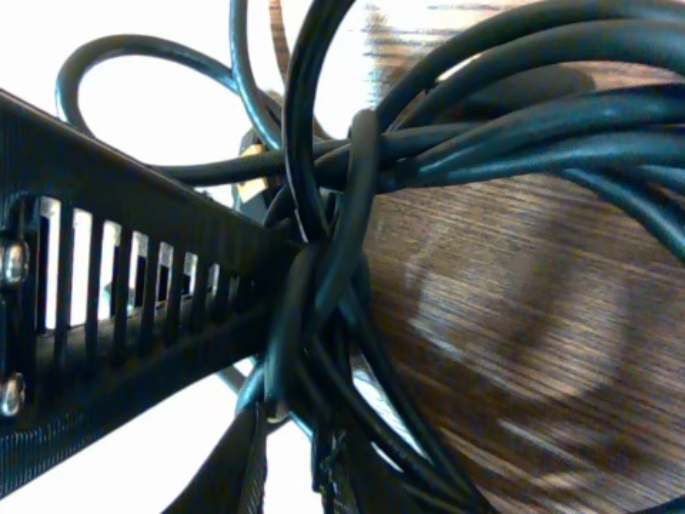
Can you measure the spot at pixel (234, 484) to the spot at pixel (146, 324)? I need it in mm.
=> I'd say 34 millimetres.
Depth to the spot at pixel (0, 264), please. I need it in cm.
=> I'd estimate 5.8 centimetres.
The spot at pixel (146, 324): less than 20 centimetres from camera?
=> Yes.
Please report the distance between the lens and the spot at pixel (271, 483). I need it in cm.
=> Maybe 14.9 centimetres.
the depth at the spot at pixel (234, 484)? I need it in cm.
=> 6.0 centimetres, roughly.
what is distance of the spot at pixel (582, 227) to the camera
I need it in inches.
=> It's roughly 4.0 inches from the lens.
